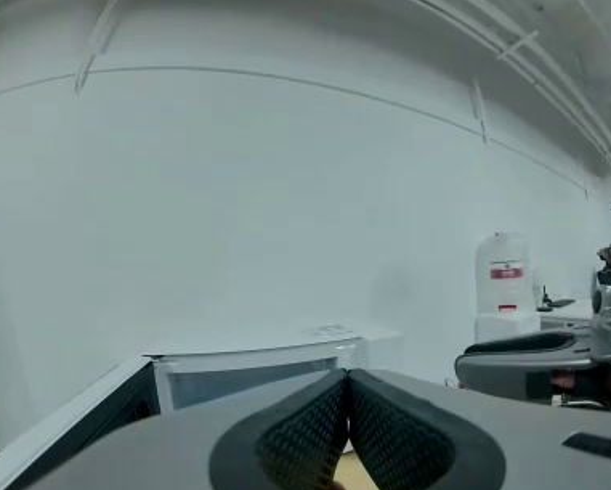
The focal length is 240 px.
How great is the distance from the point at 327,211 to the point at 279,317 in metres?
0.504

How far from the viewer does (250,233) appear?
3.241 feet

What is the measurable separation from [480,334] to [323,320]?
1000 millimetres

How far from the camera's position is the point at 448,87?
4.638ft

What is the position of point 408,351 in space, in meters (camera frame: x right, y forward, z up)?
(0.512, 1.095, -0.543)

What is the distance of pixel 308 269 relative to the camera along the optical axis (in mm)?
1027

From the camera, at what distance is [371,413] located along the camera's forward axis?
0.273 feet

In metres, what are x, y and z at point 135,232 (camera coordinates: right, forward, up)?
(-0.671, 0.879, 0.053)

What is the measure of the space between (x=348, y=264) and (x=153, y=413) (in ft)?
2.991

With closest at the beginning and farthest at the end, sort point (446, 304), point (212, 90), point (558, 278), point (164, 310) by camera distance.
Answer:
point (164, 310)
point (212, 90)
point (446, 304)
point (558, 278)

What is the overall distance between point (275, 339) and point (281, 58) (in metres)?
1.356

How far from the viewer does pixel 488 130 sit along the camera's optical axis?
1.452 metres

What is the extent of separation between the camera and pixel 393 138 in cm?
121.7

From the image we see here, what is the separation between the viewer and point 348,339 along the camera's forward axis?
0.395 metres

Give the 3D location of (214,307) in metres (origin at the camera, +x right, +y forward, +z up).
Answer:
(-0.361, 0.922, -0.242)

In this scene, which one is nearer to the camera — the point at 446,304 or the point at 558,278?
the point at 446,304

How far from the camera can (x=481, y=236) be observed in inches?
51.43

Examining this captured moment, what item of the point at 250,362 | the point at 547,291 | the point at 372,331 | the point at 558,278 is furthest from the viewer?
the point at 558,278

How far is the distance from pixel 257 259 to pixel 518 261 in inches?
54.72

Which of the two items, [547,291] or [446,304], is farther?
[547,291]

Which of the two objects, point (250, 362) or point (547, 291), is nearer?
point (250, 362)

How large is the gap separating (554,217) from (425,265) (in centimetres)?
185.7

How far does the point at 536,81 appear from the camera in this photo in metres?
1.288
